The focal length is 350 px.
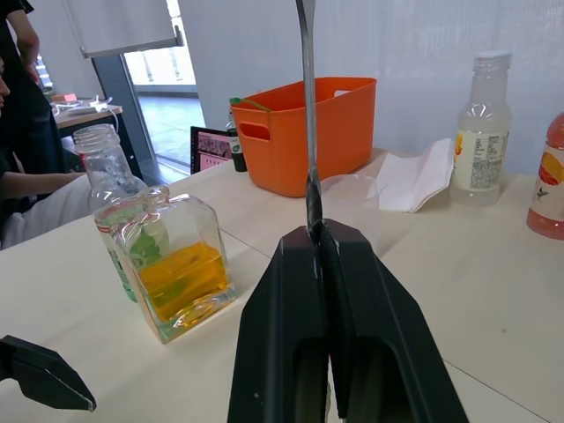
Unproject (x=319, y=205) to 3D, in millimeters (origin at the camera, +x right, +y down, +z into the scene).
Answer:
(10, 0, 95)

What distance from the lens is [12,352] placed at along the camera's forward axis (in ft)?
0.62

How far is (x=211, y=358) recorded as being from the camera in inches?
12.29

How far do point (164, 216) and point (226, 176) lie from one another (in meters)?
0.40

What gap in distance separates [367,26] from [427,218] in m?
0.49

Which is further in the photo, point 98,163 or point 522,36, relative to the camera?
point 522,36

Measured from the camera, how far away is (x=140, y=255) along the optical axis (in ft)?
1.00

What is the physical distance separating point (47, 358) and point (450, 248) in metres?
0.39

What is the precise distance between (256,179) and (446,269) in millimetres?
346

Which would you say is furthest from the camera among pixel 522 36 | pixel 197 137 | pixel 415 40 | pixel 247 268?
pixel 197 137

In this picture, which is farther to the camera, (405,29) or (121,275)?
(405,29)

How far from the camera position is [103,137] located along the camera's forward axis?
1.084 ft

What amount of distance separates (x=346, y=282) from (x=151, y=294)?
0.29 metres

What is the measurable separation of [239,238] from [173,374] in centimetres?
21.3

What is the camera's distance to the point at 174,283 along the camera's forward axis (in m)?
0.32

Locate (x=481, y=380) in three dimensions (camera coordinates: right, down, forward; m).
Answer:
(0.151, 0.131, 0.256)

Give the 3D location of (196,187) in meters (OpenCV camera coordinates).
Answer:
(-0.166, -0.038, 0.677)

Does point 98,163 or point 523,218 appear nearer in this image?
point 98,163

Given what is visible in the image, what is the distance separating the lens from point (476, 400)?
244 mm

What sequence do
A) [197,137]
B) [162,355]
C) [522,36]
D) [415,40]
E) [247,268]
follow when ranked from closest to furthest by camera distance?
[162,355] < [247,268] < [522,36] < [415,40] < [197,137]

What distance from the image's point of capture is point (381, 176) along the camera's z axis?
57.7cm

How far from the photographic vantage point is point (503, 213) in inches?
17.51

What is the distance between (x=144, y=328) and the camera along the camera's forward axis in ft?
1.16
